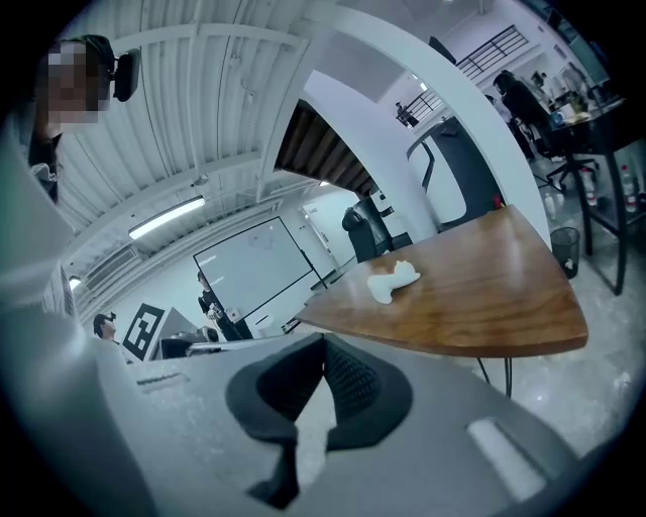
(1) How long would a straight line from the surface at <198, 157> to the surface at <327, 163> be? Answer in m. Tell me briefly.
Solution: Close to 2.09 m.
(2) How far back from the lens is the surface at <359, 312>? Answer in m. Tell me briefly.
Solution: About 0.45 m from the camera.
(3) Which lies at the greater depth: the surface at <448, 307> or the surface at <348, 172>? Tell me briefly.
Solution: The surface at <348, 172> is deeper.
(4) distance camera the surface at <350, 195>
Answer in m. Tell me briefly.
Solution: It's roughly 4.49 m from the lens.
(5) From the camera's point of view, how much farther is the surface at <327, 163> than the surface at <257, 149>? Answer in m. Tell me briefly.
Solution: By about 0.54 m.
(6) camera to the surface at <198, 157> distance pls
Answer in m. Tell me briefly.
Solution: The camera is 1.43 m from the surface at <198, 157>.
